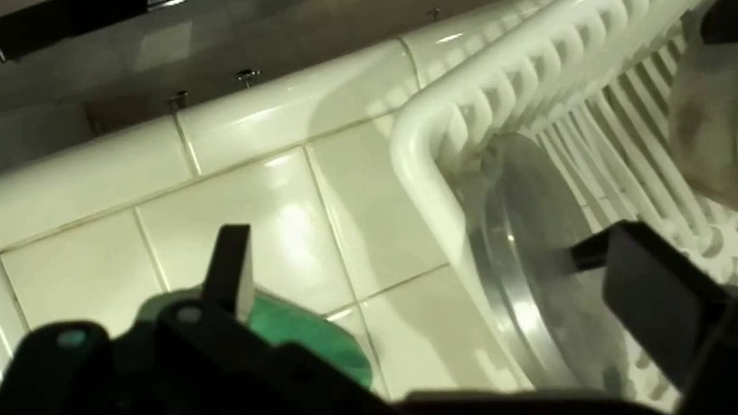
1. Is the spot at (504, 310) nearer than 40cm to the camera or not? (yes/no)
Yes.
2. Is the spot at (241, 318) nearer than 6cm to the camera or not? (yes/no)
No.
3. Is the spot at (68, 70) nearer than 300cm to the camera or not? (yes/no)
Yes.
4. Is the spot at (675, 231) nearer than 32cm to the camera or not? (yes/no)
No.
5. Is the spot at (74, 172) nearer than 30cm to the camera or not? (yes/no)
No.
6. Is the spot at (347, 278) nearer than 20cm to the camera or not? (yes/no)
No.
